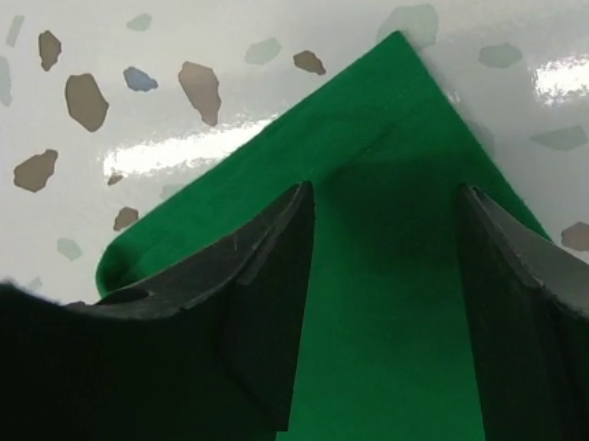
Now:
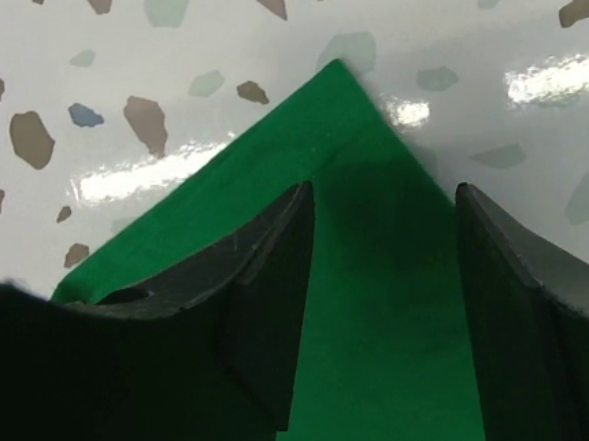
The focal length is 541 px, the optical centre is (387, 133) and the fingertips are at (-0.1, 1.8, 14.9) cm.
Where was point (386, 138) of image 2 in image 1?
[444, 114]
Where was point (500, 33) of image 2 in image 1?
[568, 10]
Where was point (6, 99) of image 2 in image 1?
[62, 60]
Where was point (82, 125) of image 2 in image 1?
[137, 89]
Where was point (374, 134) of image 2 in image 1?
[432, 110]
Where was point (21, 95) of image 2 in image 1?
[77, 56]
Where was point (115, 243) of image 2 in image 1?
[164, 209]
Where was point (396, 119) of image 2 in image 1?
[456, 95]
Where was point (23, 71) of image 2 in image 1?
[81, 33]
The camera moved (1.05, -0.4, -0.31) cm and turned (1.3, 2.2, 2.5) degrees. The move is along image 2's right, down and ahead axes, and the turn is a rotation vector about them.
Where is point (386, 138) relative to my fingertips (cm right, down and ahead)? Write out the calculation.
Match in image 1: (444, 114)
Lens distortion: small
With the camera's turn undone = (444, 114) rotated by (-1.3, -2.2, -2.5) degrees = (422, 124)
Parallax in x = 422 - 386 = 36 px
Pixels from centre = 422 - 387 = 35 px
Depth = (focal length × move right - pixels from centre × move ahead) / parallax = (541 × 1.05 - 35 × (-0.31)) / 36 = (568.05 - (-10.85)) / 36 = 578.9 / 36 = 16.1 cm
Right of the camera = (x - centre x) × depth / focal length = (386 - 387) × 16.1 / 541 = 0.0 cm
Down from the camera = (y - centre y) × depth / focal length = (138 - 133) × 16.1 / 541 = 0.1 cm
From the fingertips = (right, down, depth) - fingertips = (0.0, 0.1, 16.1) - (-0.1, 1.8, 14.9) = (0.1, -1.7, 1.2) cm
Would the fingertips close on that exact spot? no
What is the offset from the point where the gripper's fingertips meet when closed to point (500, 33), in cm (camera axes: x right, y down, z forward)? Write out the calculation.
Match in image 1: (568, 10)
Lens distortion: small
With the camera's turn undone = (568, 10) rotated by (-1.3, -2.2, -2.5) degrees = (539, 17)
Parallax in x = 539 - 500 = 39 px
Pixels from centre = 539 - 387 = 152 px
Depth = (focal length × move right - pixels from centre × move ahead) / parallax = (541 × 1.05 - 152 × (-0.31)) / 39 = (568.05 - (-47.12)) / 39 = 615.17 / 39 = 15.8 cm
Right of the camera = (x - centre x) × depth / focal length = (500 - 387) × 15.8 / 541 = 3.3 cm
Down from the camera = (y - centre y) × depth / focal length = (33 - 133) × 15.8 / 541 = -2.9 cm
From the fingertips = (right, down, depth) - fingertips = (3.3, -2.9, 15.8) - (-0.1, 1.8, 14.9) = (3.4, -4.7, 0.9) cm
Would the fingertips close on that exact spot? no
